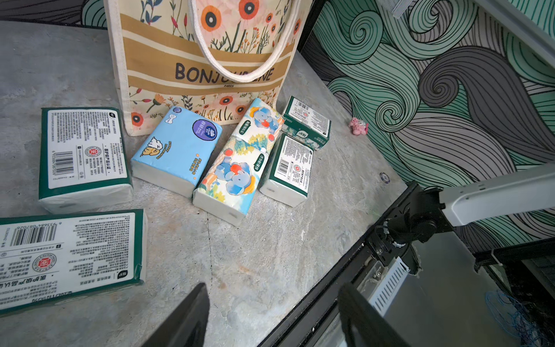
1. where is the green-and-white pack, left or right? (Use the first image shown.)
left
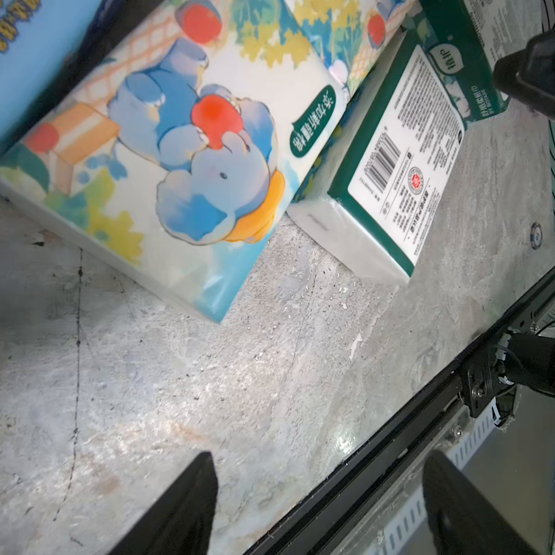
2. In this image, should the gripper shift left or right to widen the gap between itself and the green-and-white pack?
left
